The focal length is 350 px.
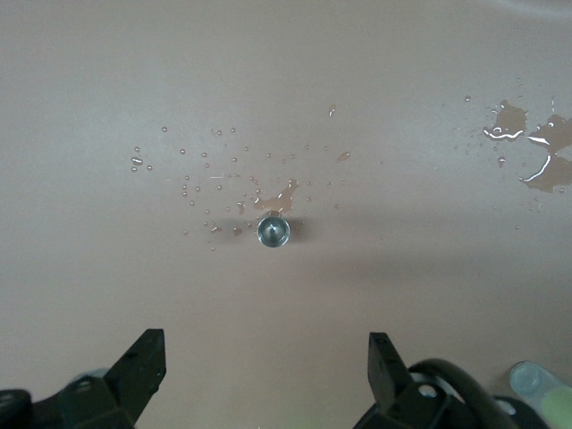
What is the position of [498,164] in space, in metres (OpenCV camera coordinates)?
(0.386, -0.099, 0.634)

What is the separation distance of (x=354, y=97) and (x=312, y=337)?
0.45 meters

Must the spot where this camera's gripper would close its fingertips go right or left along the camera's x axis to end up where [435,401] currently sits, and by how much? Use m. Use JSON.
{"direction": "right", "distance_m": 0.053}

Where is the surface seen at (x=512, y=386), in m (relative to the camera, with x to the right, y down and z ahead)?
(0.448, 0.336, 0.686)

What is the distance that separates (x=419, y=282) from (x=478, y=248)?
129mm

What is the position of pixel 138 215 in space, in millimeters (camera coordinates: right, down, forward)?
(-267, -5, 613)

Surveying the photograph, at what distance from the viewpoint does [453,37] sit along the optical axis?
0.60m

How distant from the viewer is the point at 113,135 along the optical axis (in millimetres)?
592

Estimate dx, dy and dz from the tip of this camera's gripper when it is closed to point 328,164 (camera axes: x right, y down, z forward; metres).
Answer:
(0.081, -0.159, 0.453)

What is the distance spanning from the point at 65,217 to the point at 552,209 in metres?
0.90

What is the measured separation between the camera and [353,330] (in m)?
0.66

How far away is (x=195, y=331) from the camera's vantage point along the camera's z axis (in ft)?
2.12

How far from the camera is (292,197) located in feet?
2.04

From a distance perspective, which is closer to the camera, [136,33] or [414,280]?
[136,33]

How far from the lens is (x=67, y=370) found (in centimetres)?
64.5

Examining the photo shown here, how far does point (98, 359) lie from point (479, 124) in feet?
2.71

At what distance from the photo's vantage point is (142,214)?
2.011 ft

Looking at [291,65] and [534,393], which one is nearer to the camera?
[291,65]

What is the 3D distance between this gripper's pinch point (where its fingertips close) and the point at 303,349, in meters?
0.54

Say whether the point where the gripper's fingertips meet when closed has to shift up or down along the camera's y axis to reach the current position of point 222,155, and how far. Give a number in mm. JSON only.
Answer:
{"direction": "up", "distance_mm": 171}

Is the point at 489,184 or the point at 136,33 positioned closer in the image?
the point at 136,33

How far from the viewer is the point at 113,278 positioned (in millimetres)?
626

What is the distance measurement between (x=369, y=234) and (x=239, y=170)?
263 millimetres

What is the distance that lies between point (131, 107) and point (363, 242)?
0.47m

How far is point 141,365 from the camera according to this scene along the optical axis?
128 mm
